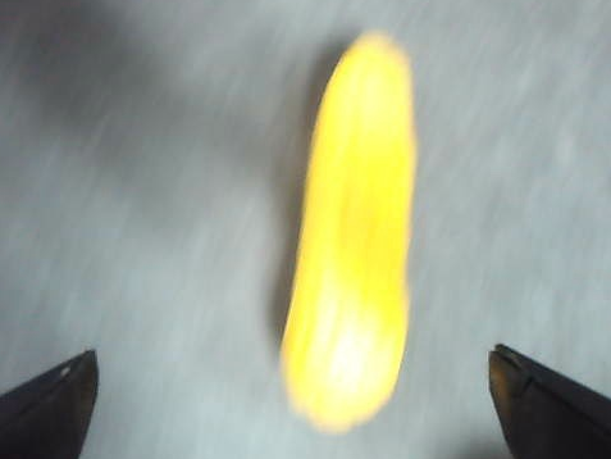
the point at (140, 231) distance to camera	9.3 inches
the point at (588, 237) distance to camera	10.2 inches
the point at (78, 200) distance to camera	9.2 inches
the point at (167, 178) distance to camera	9.4 inches
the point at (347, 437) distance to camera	9.4 inches
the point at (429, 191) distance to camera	9.9 inches
